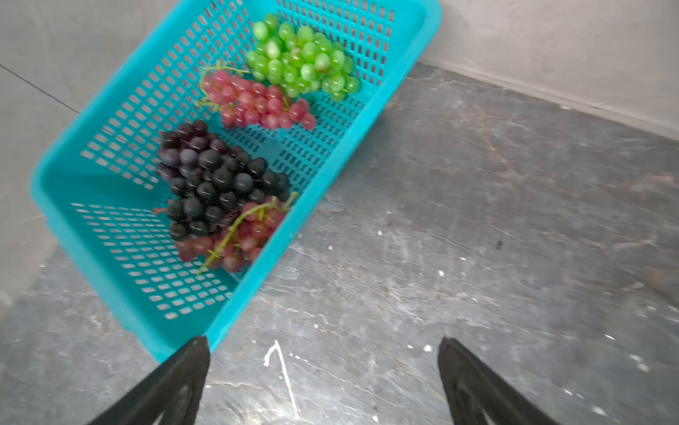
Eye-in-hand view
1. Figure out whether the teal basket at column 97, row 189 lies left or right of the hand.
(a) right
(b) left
b
